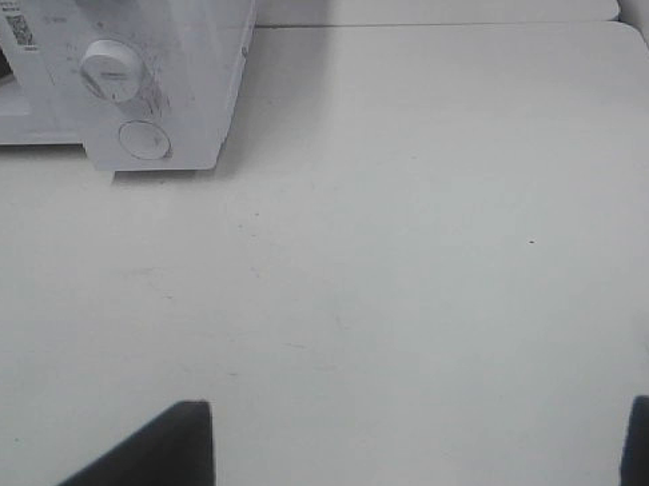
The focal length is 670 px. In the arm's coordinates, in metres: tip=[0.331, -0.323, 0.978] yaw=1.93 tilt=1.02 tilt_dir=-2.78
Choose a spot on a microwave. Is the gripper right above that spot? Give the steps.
Microwave: pixel (179, 59)
Spot straight below the gripper: below the picture
Error right in the picture ≈ -0.154 m
Error up in the picture ≈ 0.338 m
Picture right, in the arm's axes = (cos(yaw), sin(yaw)) = (cos(1.93), sin(1.93)) = (-0.352, 0.936)
Picture up, in the arm's axes = (-sin(yaw), cos(yaw)) = (-0.936, -0.352)
Move = error right · picture right + error up · picture up = -0.154 · (-0.352, 0.936) + 0.338 · (-0.936, -0.352) = (-0.262, -0.263) m
New position = tip + move = (0.331, -0.323) + (-0.262, -0.263) = (0.069, -0.586) m
Length of the move = √((-0.262)² + (-0.263)²) = 0.371 m
Lined up (within 0.02 m)? 0.371 ≥ 0.02, so no
